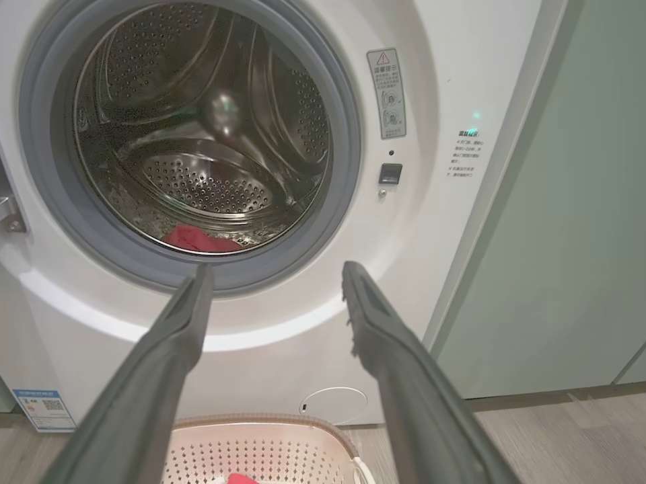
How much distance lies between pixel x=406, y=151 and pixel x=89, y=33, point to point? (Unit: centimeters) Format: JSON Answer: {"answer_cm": 31.4}
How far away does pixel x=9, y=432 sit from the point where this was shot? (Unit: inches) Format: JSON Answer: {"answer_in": 20.6}
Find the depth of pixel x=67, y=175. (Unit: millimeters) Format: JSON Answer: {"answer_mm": 326}
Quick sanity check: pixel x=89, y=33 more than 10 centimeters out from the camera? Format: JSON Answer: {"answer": true}
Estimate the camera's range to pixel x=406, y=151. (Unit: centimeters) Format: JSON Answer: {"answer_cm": 35.7}
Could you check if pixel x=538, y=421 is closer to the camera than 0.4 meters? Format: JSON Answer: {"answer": false}
